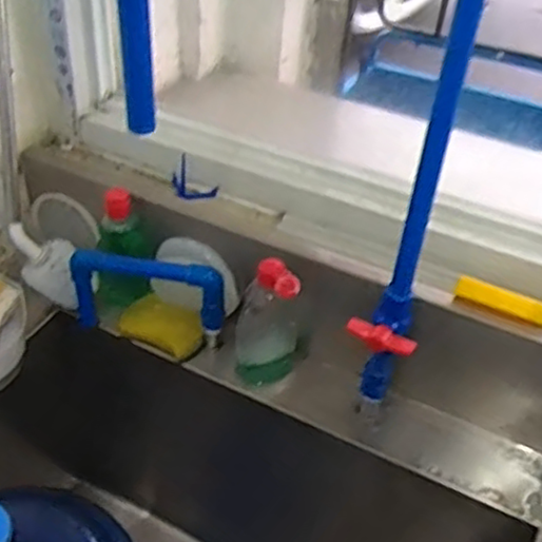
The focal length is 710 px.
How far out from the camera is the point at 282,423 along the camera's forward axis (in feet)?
4.348

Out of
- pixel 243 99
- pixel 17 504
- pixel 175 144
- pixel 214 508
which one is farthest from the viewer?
pixel 214 508

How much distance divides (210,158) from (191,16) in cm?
32.0

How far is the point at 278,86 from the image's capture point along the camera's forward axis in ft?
3.594

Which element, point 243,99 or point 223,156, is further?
point 243,99

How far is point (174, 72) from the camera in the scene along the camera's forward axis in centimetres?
110.2

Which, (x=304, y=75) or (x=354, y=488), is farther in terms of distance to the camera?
(x=354, y=488)

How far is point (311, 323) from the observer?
834 mm

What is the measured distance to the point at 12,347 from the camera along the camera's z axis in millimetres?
754

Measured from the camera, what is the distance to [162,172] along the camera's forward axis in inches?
35.81

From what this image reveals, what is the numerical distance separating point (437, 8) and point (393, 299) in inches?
87.16

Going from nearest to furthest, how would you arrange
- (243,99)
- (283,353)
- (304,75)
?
1. (283,353)
2. (243,99)
3. (304,75)

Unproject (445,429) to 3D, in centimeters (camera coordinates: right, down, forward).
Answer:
(20.0, 18.2, 82.6)

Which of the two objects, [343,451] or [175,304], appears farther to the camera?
[343,451]

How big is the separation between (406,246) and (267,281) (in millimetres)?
162

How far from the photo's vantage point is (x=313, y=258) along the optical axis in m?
0.816

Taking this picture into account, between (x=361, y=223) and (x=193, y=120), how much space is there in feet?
0.921

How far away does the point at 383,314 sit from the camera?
684 millimetres

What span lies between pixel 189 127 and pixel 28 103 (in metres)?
0.203

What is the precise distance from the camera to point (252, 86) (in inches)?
42.21

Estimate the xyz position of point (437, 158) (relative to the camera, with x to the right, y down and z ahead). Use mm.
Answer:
(132, -89, 590)

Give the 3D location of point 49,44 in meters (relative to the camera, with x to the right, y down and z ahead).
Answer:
(-0.267, -0.272, 0.860)

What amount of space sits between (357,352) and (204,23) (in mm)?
553
